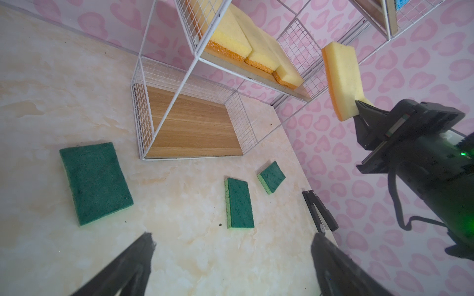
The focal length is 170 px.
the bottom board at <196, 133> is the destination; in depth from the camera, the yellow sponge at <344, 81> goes farther
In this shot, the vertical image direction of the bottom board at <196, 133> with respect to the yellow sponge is down.
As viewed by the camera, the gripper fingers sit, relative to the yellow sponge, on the left.
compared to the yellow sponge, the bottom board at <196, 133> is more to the left in this shot.
